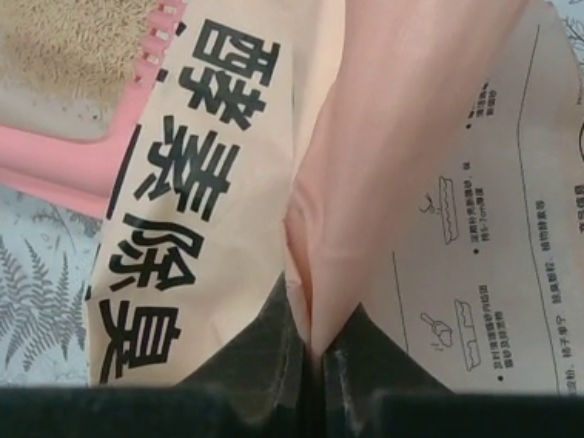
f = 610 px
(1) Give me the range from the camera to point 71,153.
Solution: approx. 295mm
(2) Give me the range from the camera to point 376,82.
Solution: approx. 100mm
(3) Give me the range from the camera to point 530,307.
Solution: approx. 200mm
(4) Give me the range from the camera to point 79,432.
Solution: approx. 34mm
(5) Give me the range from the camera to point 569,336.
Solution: approx. 203mm
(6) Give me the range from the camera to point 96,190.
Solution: approx. 298mm
